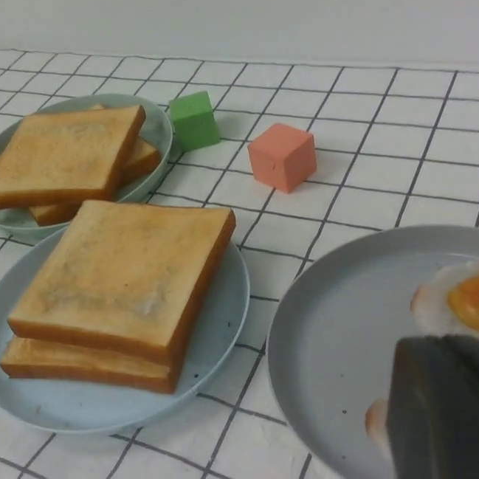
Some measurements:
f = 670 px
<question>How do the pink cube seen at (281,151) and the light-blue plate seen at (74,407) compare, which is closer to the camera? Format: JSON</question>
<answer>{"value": "light-blue plate"}</answer>
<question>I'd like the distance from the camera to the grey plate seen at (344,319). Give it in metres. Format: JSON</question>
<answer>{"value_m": 0.407}</answer>
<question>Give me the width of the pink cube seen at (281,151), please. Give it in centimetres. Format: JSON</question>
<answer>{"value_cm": 5.4}</answer>
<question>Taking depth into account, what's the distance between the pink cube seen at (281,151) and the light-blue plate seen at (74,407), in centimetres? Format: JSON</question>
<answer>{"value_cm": 23.1}</answer>
